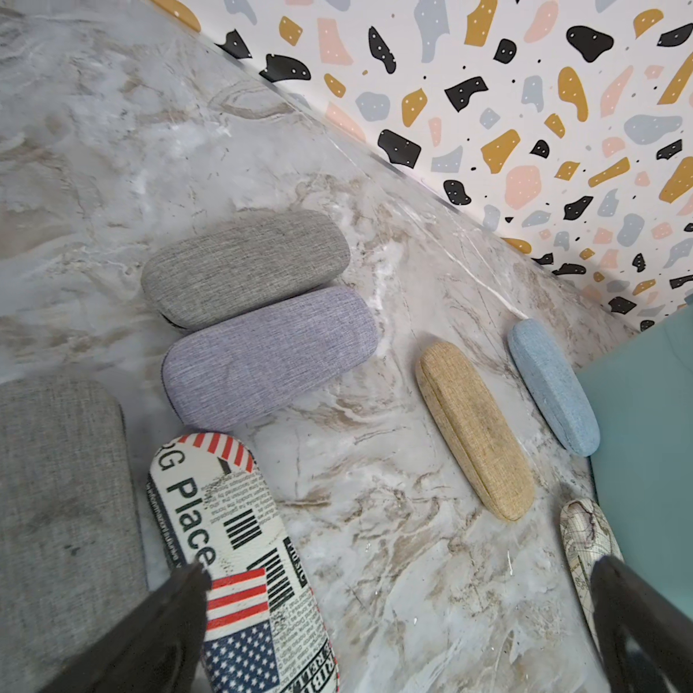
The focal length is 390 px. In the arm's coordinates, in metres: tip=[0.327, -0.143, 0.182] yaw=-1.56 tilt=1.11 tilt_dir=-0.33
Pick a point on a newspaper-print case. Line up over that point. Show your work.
Newspaper-print case: pixel (267, 645)
Spot straight below the gripper: (240, 594)
Offset right in the image ≈ 0.019 m
Offset up in the image ≈ -0.021 m
Image right, in the arm's axes = (cos(yaw), sin(yaw)) = (cos(-1.56), sin(-1.56)) = (0.011, -1.000)
Image up, in the arm's axes = (-sin(yaw), cos(yaw)) = (1.000, 0.011)
Move = offset right * image right + offset up * image up = 0.019 * (0.011, -1.000) + (-0.021) * (1.000, 0.011) = (-0.021, -0.019) m
Goal = tip + move = (0.327, -0.143) + (-0.021, -0.019) = (0.306, -0.162) m
Length of the move = sqrt((-0.021)^2 + (-0.019)^2) = 0.028 m
Lined up to begin with (within 0.02 m)? 0.028 >= 0.02, so no
